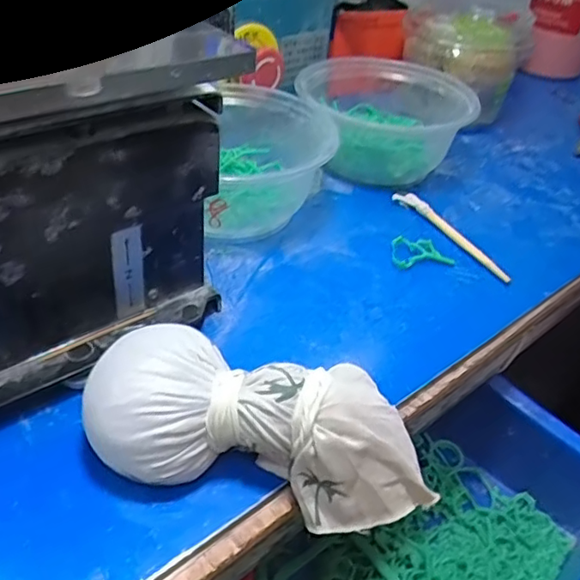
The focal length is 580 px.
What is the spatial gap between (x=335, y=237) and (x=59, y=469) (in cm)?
21.9

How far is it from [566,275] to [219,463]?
0.850ft

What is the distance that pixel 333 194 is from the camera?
1.404 ft

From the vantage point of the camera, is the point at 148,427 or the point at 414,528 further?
the point at 414,528

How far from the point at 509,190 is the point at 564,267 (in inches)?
3.74

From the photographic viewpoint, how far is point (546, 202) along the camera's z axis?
1.465 ft

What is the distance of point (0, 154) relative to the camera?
8.28 inches

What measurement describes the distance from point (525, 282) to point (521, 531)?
166 millimetres

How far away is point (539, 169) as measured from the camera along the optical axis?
0.490 m

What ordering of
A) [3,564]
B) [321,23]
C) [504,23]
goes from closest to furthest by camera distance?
[3,564] → [321,23] → [504,23]

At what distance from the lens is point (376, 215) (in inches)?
16.10

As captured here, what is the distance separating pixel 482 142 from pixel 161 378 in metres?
0.402

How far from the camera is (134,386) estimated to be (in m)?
0.220

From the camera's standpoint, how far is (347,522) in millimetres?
237

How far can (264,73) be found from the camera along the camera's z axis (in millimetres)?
434

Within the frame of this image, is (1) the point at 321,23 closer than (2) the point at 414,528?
No

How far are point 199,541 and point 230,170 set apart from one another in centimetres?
26.6

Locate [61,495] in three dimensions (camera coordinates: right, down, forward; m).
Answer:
(-0.092, 0.082, 0.233)

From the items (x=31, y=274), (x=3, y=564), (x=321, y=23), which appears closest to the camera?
(x=3, y=564)

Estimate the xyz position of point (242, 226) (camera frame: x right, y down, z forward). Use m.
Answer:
(-0.031, -0.041, 0.374)

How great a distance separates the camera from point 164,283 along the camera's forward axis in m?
0.295

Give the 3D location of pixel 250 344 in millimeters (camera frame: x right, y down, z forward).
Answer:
(-21, 29, 305)
